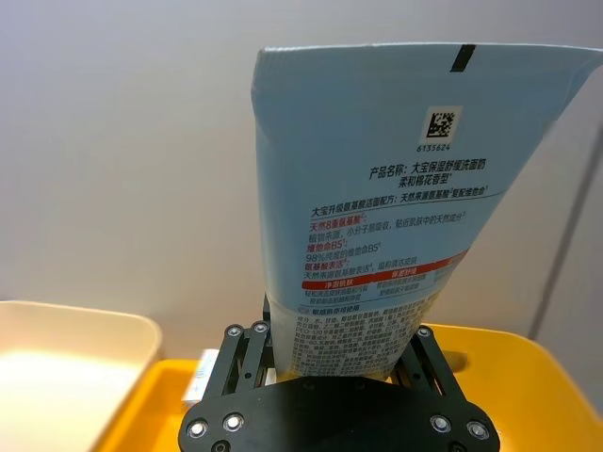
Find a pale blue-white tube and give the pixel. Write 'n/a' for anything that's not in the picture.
(396,208)
